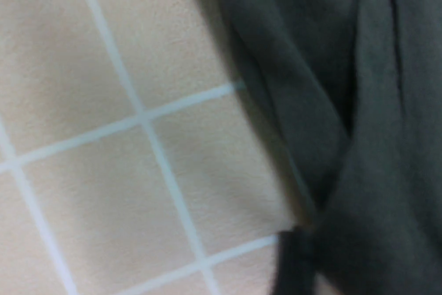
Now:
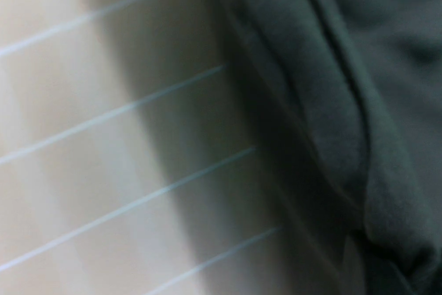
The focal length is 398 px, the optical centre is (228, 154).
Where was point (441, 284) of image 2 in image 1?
on the gripper
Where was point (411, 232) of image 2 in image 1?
on the gripper
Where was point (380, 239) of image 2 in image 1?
on the gripper
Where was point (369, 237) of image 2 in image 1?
on the gripper
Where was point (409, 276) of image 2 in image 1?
on the gripper
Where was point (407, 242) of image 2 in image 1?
on the gripper
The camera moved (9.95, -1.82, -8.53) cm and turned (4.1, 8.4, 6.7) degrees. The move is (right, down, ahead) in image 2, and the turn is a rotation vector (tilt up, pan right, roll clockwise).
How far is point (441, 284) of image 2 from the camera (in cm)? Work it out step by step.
Match in image 1: it moves with the camera, so can't triangulate
Depth ≈ 9.9 cm
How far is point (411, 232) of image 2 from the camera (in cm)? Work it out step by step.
Match in image 1: it moves with the camera, so can't triangulate
Depth ≈ 11.3 cm
